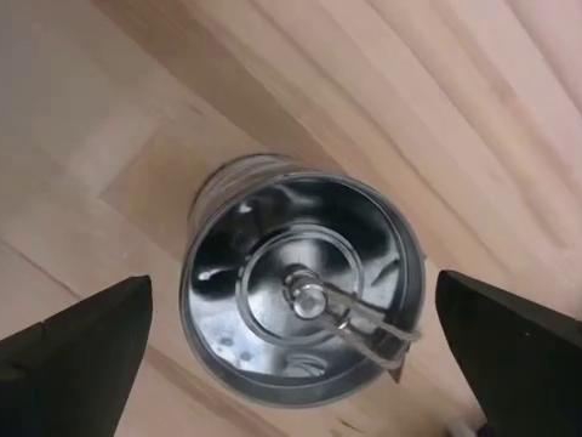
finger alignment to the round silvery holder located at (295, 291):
Left by 0.0 inches and down by 0.2 inches.
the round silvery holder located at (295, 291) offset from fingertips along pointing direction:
0.3 inches.
